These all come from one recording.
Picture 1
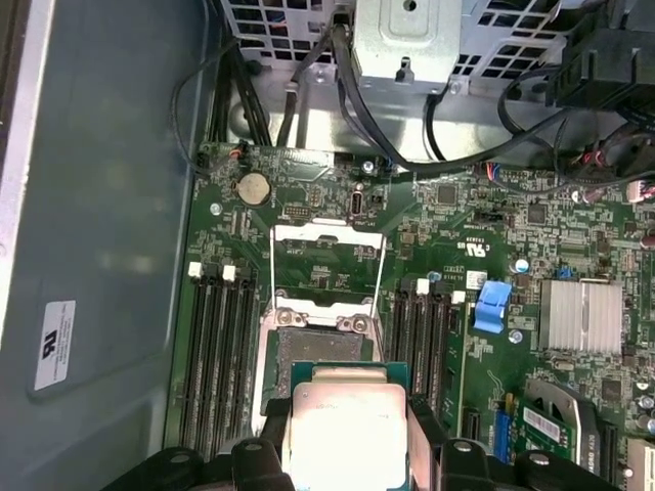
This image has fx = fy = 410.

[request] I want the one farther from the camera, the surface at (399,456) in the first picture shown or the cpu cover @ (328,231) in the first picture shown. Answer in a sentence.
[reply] Seen from the camera, of the surface at (399,456) in the first picture shown and the cpu cover @ (328,231) in the first picture shown the further one is the cpu cover @ (328,231) in the first picture shown.
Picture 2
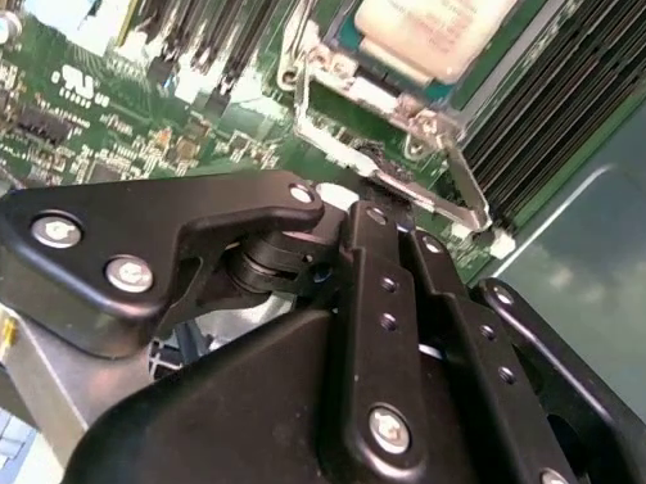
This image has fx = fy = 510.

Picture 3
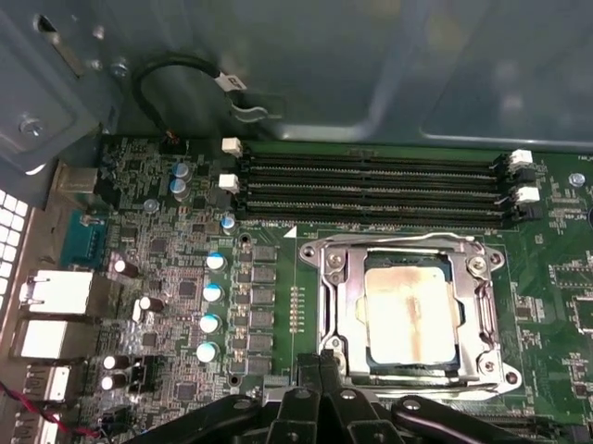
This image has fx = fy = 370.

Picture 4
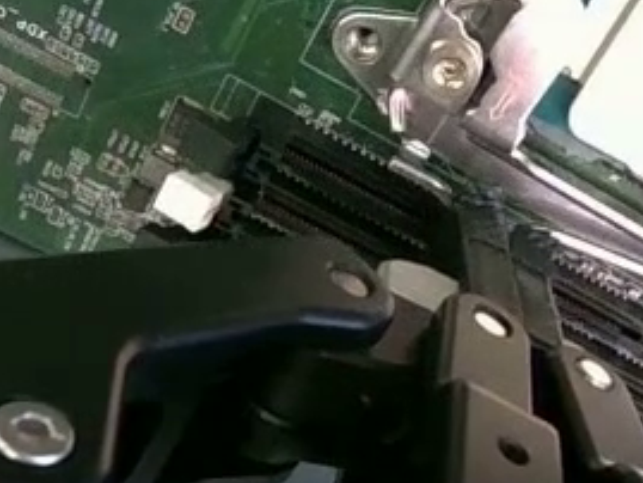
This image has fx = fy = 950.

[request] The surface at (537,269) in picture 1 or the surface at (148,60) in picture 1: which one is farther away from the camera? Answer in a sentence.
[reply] Looking at the surface at (537,269) in picture 1 and the surface at (148,60) in picture 1, the one further back is the surface at (537,269) in picture 1.
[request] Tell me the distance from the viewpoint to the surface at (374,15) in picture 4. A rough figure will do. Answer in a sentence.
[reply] The distance from the camera to the surface at (374,15) in picture 4 is 142 millimeters.
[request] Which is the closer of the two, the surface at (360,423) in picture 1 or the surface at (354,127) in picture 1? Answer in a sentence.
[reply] Of the surface at (354,127) in picture 1 and the surface at (360,423) in picture 1, the one nearer the lens is the surface at (360,423) in picture 1.
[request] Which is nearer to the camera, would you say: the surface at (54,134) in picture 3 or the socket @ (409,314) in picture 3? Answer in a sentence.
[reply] Between the surface at (54,134) in picture 3 and the socket @ (409,314) in picture 3, the one that comes first in depth is the surface at (54,134) in picture 3.
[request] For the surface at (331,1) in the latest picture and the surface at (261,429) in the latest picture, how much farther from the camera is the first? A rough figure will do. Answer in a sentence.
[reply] The depth of the surface at (331,1) in the latest picture exceeds that of the surface at (261,429) in the latest picture by 37 millimeters.
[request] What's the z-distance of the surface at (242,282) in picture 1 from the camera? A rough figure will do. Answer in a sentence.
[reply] By my estimate, the surface at (242,282) in picture 1 is 245 millimeters from the camera.
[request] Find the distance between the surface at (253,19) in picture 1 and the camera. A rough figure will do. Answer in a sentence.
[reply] The scene depth at the surface at (253,19) in picture 1 is 234 millimeters.
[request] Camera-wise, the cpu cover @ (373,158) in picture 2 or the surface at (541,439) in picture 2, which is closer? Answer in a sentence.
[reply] Between the cpu cover @ (373,158) in picture 2 and the surface at (541,439) in picture 2, the one closer to the camera is the surface at (541,439) in picture 2.
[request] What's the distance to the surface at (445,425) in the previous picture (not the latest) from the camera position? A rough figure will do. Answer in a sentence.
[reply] The camera sees the surface at (445,425) in the previous picture (not the latest) at a depth of 98 millimeters.
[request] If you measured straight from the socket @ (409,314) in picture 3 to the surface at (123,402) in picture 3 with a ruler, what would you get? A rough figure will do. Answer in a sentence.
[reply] The distance of the socket @ (409,314) in picture 3 from the surface at (123,402) in picture 3 is about 132 millimeters.
